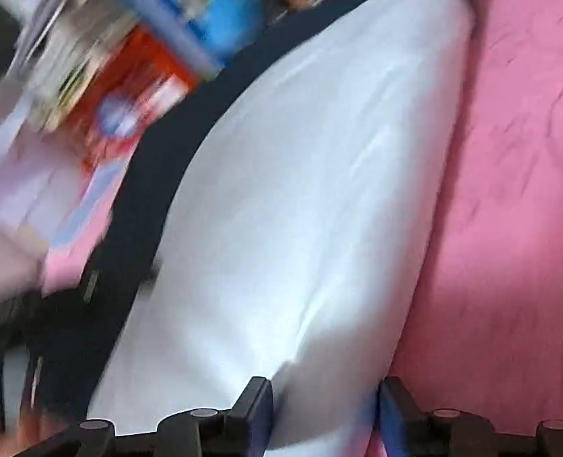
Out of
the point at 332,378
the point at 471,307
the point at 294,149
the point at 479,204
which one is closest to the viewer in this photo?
the point at 332,378

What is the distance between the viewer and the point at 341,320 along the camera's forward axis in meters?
0.14

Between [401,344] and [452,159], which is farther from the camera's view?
[452,159]

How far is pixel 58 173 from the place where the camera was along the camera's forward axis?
85.9 centimetres

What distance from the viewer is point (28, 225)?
0.80 meters

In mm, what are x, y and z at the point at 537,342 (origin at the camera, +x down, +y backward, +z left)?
(35, -140, -80)

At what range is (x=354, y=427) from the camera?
128 millimetres

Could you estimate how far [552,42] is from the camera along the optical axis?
22.8 cm

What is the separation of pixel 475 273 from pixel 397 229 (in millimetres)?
34

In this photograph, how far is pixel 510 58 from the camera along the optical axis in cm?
24.3

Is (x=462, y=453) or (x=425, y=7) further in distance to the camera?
(x=425, y=7)

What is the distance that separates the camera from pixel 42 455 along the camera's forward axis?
7.5 cm

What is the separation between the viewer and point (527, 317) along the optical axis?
149mm

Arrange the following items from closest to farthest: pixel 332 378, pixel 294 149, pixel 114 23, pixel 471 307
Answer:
pixel 332 378
pixel 471 307
pixel 294 149
pixel 114 23

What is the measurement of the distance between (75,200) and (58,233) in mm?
84

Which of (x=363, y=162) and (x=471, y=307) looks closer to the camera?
(x=471, y=307)

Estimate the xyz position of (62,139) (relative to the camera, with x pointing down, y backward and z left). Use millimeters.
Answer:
(-170, -865, 407)

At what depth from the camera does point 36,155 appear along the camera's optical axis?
2.750 ft

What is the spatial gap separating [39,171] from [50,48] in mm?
268

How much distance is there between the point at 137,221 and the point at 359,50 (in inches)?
7.00

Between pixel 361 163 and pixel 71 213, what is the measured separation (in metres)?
0.75

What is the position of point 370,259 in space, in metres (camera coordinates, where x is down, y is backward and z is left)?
(0.010, -0.165, -0.029)
